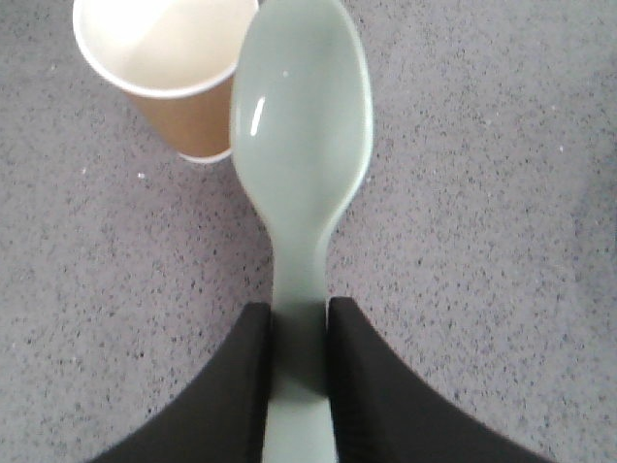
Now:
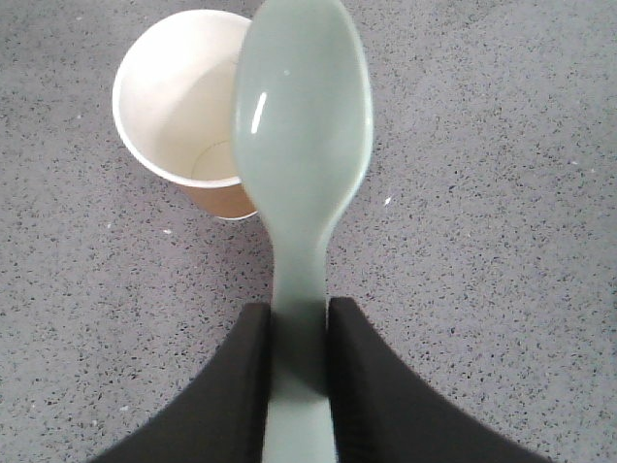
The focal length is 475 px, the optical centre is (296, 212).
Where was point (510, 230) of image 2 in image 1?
[475, 166]
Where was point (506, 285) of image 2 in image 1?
[471, 218]
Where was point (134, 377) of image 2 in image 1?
[110, 312]
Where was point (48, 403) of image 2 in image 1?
[27, 338]
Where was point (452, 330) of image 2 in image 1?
[419, 261]
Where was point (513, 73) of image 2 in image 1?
[477, 18]
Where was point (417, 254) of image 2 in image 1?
[385, 191]
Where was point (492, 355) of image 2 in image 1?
[457, 284]
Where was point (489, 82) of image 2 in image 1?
[453, 28]
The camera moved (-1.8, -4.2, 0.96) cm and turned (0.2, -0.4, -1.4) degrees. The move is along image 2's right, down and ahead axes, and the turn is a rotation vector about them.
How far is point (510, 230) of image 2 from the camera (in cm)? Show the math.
Same point in image 1: (475, 166)
Lens distortion: small
Without the rotation = (475, 166) rotated by (-0.2, 0.4, 1.4) degrees = (480, 172)
Shift in y = 172 - 230 = -58 px
Pixels from centre = 172 - 212 = -40 px
Depth = (focal length * move down - pixels from centre * move ahead) / shift = (475 * (-4.2) - (-40) * 0.96) / (-58) = (-1995 - (-38.4)) / (-58) = -1956.6 / (-58) = 33.7 cm
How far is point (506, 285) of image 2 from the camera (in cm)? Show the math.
Same point in image 1: (471, 218)
Lens distortion: small
Without the rotation = (471, 218) rotated by (-0.2, 0.4, 1.4) degrees = (475, 224)
Shift in y = 224 - 285 = -61 px
Pixels from centre = 224 - 212 = 12 px
Depth = (focal length * move down - pixels from centre * move ahead) / shift = (475 * (-4.2) - 12 * 0.96) / (-61) = (-1995 - 11.52) / (-61) = -2006.52 / (-61) = 32.9 cm
